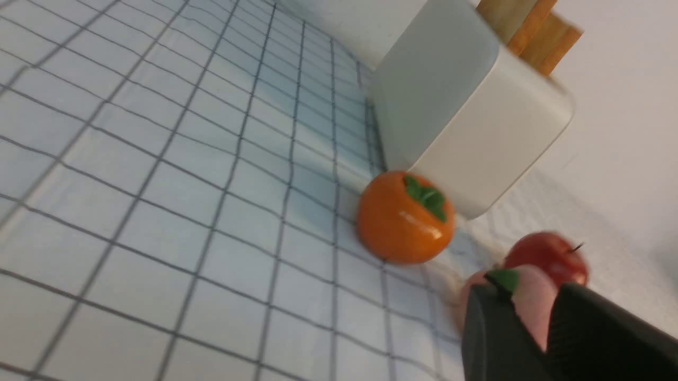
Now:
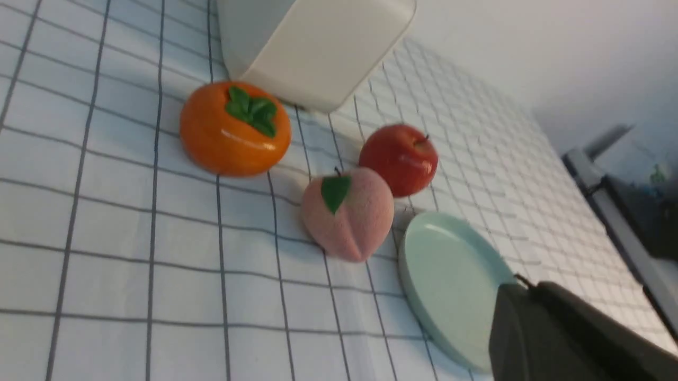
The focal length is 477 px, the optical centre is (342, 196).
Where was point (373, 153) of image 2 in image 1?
[521, 259]
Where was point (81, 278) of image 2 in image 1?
[282, 333]
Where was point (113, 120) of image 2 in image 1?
[302, 200]
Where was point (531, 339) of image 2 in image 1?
on the gripper
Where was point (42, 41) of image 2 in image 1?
[252, 130]
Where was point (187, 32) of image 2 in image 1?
[352, 138]
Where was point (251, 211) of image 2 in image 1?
[412, 301]
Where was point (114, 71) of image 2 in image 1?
[304, 162]
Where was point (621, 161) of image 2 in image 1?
out of view
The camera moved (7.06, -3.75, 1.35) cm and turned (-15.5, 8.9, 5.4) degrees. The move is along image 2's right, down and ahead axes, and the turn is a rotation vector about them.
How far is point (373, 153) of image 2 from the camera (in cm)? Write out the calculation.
Same point in image 1: (521, 259)
Lens distortion: small
With the camera's turn undone = (521, 259) rotated by (15.5, -8.9, -5.4) degrees = (440, 116)
Shift in x = 440 - 373 = 67 px
Pixels from centre = 440 - 342 = 98 px
Depth = (focal length * move right - pixels from centre * move ahead) / shift = (477 * 7.06 - 98 * 1.35) / 67 = (3367.62 - 132.3) / 67 = 3235.32 / 67 = 48.3 cm
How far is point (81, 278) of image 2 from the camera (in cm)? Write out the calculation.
Same point in image 1: (282, 333)
Lens distortion: small
With the camera's turn undone = (282, 333) rotated by (15.5, -8.9, -5.4) degrees = (216, 211)
Shift in x = 216 - 81 = 135 px
Pixels from centre = 216 - 342 = -126 px
Depth = (focal length * move right - pixels from centre * move ahead) / shift = (477 * 7.06 - (-126) * 1.35) / 135 = (3367.62 - (-170.1)) / 135 = 3537.72 / 135 = 26.2 cm
